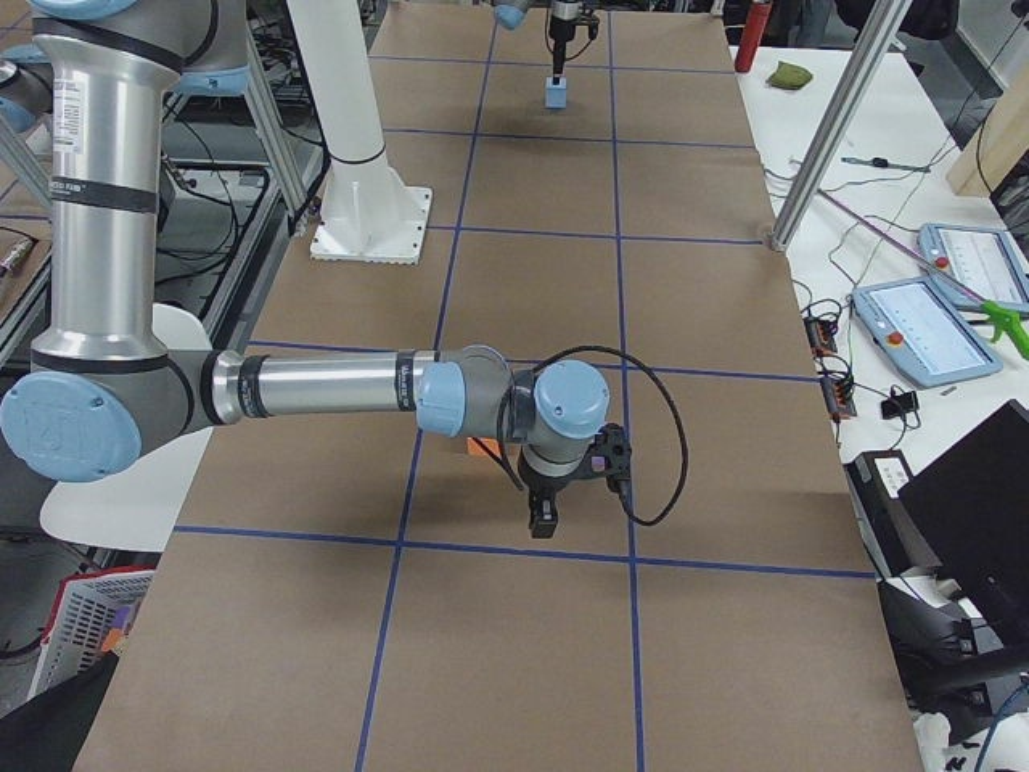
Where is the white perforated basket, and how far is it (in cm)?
(87, 603), 164.2 cm
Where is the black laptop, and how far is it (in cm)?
(970, 505), 86.9 cm
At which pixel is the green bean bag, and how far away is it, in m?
(788, 76), 2.035 m
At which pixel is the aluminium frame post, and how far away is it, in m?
(848, 114), 1.135 m
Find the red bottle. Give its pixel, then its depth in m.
(754, 24), 1.967 m
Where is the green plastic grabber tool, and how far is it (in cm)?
(1002, 317), 133.2 cm
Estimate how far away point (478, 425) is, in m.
0.60
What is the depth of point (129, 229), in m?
0.57
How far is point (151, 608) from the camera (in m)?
0.96
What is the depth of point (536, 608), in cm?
95.8
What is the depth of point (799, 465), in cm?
110.5
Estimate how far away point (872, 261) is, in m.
1.56
